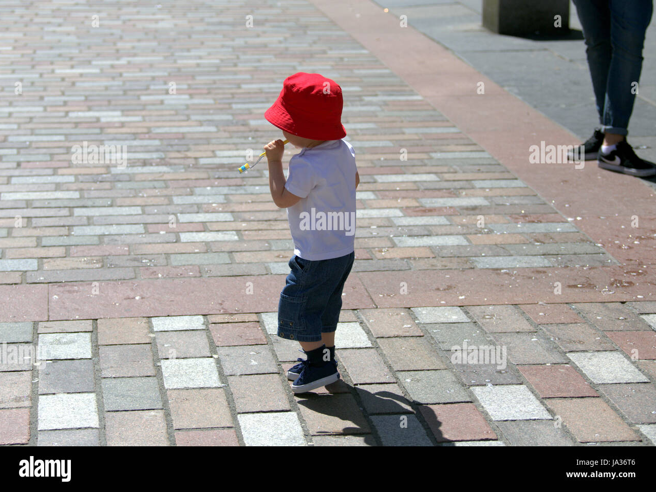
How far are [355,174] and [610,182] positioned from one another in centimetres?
321

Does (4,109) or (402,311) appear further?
(4,109)

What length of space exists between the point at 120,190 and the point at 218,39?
5.28 m

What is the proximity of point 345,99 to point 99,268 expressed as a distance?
13.6ft

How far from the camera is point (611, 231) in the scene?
4967 mm

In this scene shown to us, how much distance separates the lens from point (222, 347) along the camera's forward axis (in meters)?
3.57

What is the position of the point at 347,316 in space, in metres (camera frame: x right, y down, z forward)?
(0.09, 0.34, 3.90)

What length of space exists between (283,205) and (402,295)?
127 centimetres

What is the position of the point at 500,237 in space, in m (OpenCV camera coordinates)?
(1.04, -0.05, 4.90)

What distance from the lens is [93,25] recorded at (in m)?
10.8

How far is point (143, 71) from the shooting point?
342 inches

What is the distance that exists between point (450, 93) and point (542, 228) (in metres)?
3.37

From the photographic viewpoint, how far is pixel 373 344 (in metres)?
3.65

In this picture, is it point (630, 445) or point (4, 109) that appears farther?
point (4, 109)

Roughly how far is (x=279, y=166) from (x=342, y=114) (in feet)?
14.6

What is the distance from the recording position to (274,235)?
4.86 m

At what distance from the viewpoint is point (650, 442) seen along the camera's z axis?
9.58 ft

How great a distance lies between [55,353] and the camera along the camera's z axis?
136 inches

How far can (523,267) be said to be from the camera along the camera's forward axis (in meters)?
4.48

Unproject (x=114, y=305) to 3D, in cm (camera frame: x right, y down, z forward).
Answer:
(-104, 29, 393)

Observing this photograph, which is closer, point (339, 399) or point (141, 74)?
point (339, 399)
